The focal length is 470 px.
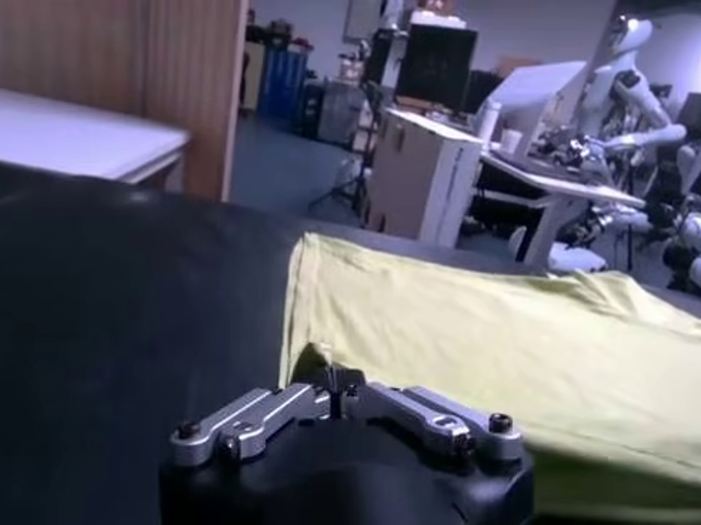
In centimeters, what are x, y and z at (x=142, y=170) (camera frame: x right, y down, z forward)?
(-39.7, -17.5, 85.9)

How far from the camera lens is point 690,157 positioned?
206.7 cm

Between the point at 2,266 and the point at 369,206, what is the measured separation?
1.603 meters

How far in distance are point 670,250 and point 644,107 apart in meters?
0.997

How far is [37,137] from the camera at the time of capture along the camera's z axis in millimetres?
801

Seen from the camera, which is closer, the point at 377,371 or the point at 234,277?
the point at 377,371

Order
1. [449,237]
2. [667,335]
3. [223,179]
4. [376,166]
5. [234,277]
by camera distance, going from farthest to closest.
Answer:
[376,166], [449,237], [223,179], [667,335], [234,277]

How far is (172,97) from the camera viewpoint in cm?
123.8

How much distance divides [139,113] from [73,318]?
4.051 ft

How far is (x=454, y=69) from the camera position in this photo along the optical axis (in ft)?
7.154

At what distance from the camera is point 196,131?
1168 millimetres

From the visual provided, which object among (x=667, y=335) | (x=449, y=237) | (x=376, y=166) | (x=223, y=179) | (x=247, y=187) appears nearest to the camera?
(x=667, y=335)

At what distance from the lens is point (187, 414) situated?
282 mm

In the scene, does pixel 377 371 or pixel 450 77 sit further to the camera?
pixel 450 77

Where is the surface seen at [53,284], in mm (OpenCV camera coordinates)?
(-251, 19, 374)

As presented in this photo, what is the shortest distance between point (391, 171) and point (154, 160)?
3.036ft

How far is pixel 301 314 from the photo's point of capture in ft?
1.379

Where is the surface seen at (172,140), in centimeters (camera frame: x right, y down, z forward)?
(-39.9, -27.2, 101.5)

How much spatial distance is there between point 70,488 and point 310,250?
0.372 metres

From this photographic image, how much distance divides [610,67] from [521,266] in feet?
8.845

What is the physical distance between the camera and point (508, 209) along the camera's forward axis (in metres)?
4.112

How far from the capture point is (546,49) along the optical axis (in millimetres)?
6812

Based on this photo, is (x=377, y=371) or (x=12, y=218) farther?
(x=12, y=218)
